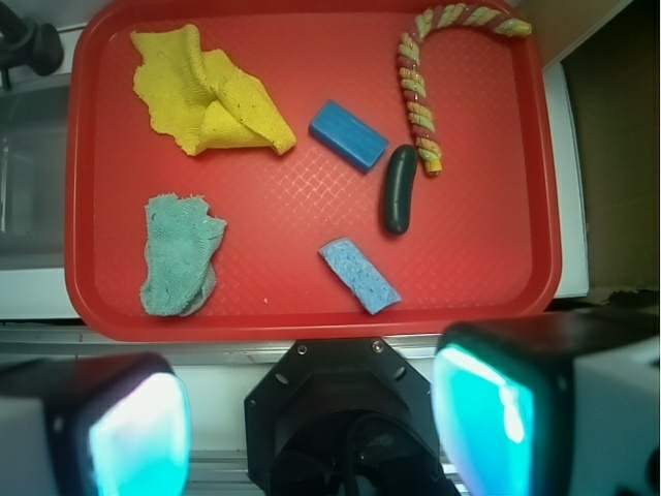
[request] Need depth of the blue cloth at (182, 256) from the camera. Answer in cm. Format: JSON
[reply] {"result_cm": 25.8}
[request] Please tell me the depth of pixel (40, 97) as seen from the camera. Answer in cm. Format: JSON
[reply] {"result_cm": 29.0}
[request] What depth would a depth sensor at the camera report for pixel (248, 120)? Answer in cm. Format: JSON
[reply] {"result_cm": 25.9}
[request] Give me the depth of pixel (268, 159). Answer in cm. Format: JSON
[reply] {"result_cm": 28.1}
